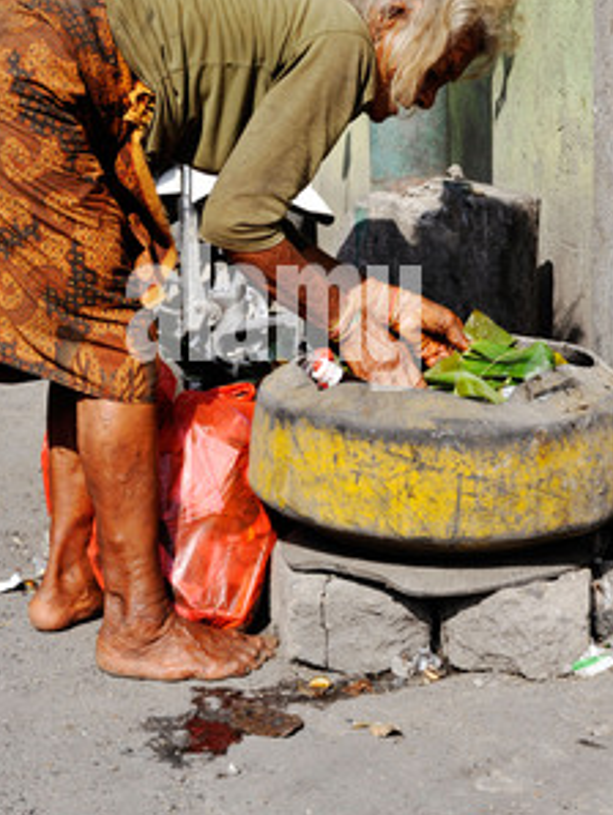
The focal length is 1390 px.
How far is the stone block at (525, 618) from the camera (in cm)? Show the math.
Edge pixels: (440, 653), (590, 613)
Actual span ~ 34.2 cm
Span in the image = sqrt((590 - 440)**2 + (653 - 613)**2) = 155 px
Depth = focal length * actual span / span in the image = 1390 * 34.2 / 155 = 306.7 cm
